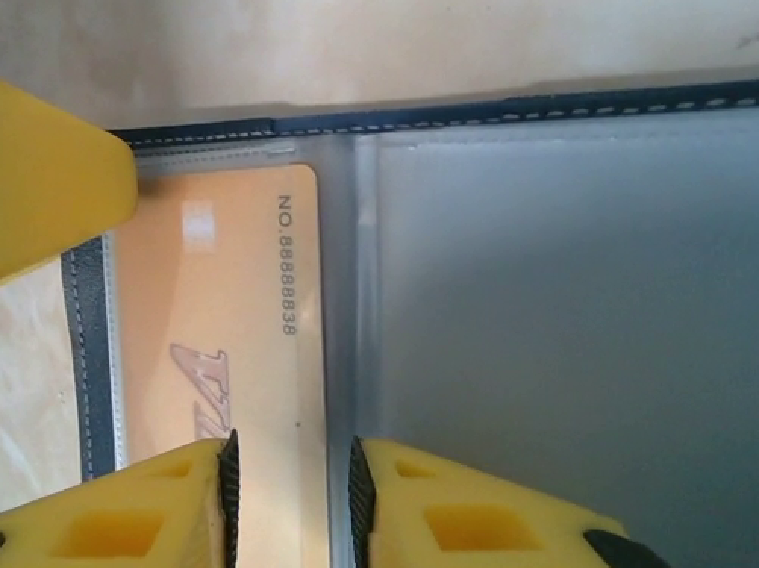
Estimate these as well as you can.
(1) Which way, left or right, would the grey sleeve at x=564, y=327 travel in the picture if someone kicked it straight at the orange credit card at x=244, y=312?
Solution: Left.
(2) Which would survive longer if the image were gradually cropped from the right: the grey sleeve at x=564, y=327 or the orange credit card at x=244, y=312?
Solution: The orange credit card.
